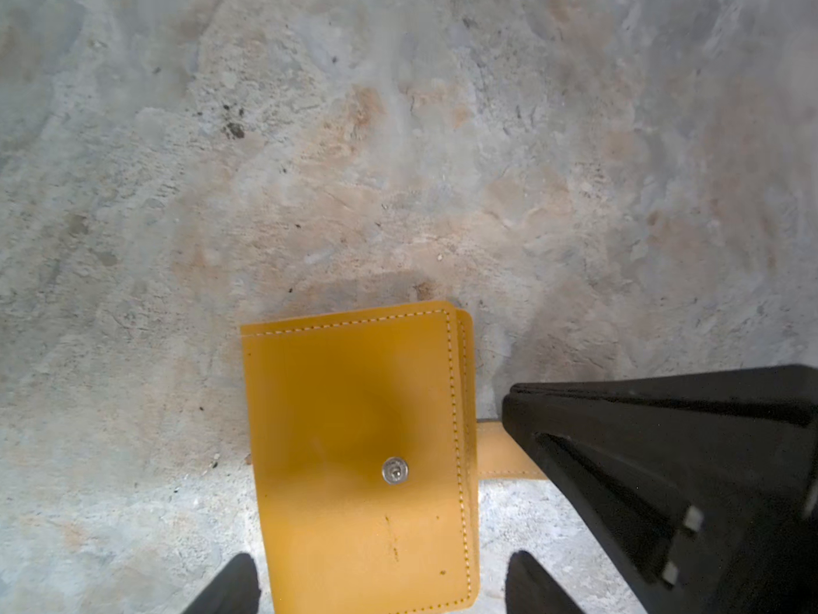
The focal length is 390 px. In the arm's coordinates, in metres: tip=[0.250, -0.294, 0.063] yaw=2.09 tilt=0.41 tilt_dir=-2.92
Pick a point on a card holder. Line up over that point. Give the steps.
Card holder: pixel (360, 460)
Where the gripper would land: (372, 500)
Error right in the picture ≈ -0.004 m
Error up in the picture ≈ 0.014 m
Picture right, in the arm's axes = (cos(yaw), sin(yaw)) = (cos(2.09), sin(2.09)) = (-0.496, 0.868)
Picture up, in the arm's axes = (-sin(yaw), cos(yaw)) = (-0.868, -0.496)
Move = error right · picture right + error up · picture up = -0.004 · (-0.496, 0.868) + 0.014 · (-0.868, -0.496) = (-0.010, -0.010) m
Goal = tip + move = (0.250, -0.294) + (-0.010, -0.010) = (0.240, -0.304) m
Distance to move = √((-0.010)² + (-0.010)²) = 0.014 m
Lined up before the move (within 0.02 m)? 0.014 < 0.02, so yes
